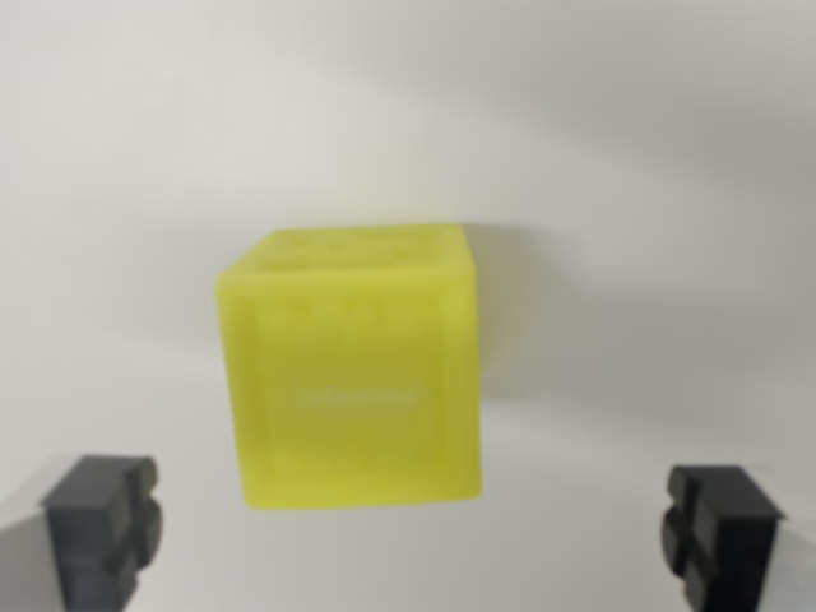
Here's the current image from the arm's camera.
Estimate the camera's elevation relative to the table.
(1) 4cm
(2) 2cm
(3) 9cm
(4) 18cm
4
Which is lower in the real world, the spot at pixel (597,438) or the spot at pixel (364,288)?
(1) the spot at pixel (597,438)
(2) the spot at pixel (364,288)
1
